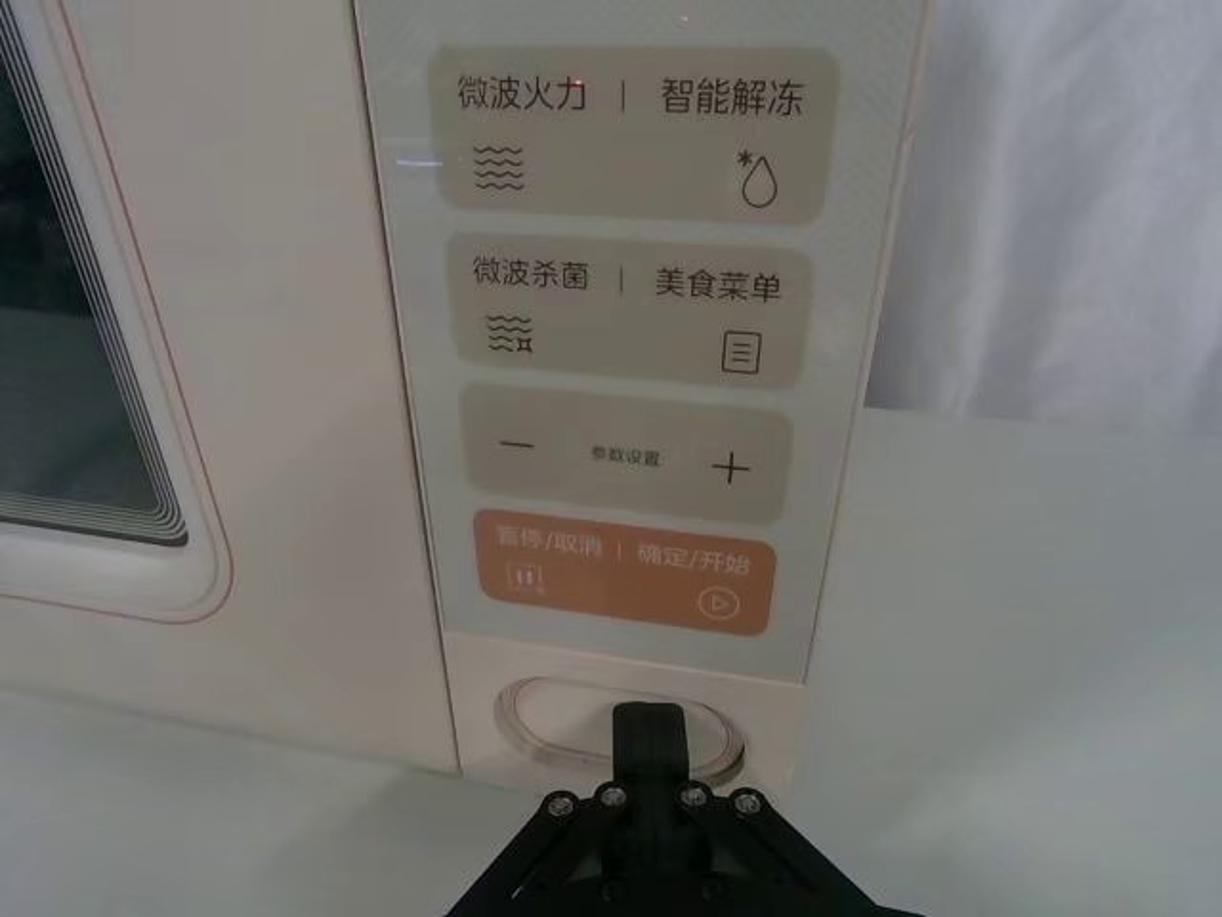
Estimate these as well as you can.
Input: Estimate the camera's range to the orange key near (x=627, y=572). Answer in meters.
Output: 0.148 meters.
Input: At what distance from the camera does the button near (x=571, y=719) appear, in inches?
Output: 6.8 inches.
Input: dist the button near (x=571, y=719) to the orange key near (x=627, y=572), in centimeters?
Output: 4.7 centimeters.
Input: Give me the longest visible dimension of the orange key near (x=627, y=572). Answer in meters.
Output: 0.059 meters.
